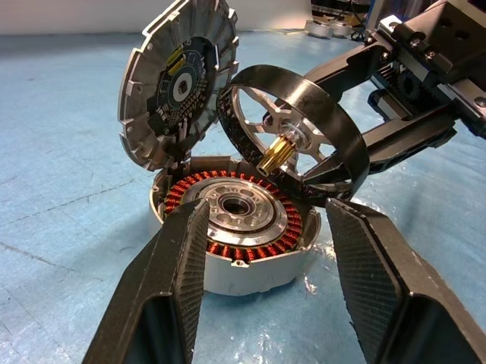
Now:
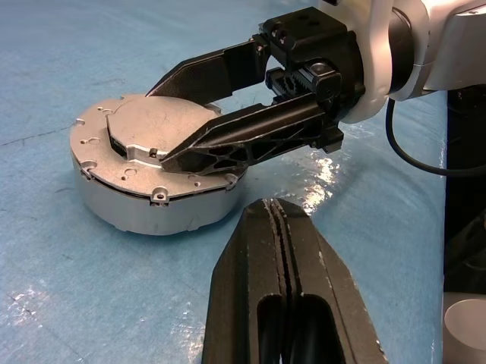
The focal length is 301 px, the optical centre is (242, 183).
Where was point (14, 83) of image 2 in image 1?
[78, 142]
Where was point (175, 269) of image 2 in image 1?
[242, 338]
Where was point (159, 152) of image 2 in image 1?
moved
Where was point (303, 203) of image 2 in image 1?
hidden
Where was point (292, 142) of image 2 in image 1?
moved
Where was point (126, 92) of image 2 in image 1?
hidden
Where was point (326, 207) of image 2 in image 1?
hidden
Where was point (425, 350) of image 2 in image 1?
out of view
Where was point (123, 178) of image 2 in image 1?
moved
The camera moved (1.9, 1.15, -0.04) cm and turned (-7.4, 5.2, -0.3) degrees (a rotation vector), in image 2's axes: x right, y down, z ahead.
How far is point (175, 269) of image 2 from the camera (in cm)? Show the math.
In image 1: (242, 338)
Lens distortion: small
Corrected for the turn = (242, 338) rotated by (7.4, -5.2, 0.3) degrees = (215, 292)
Shift in x = 215 - 175 = 40 px
Pixels from centre = 215 - 242 = -27 px
Depth = (focal length * move right - pixels from centre * move ahead) / shift = (301 * 1.9 - (-27) * (-0.04)) / 40 = (571.9 - 1.08) / 40 = 570.82 / 40 = 14.3 cm
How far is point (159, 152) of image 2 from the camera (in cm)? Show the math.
In image 1: it moved, so can't triangulate
Depth by eye ~ 13.8 cm
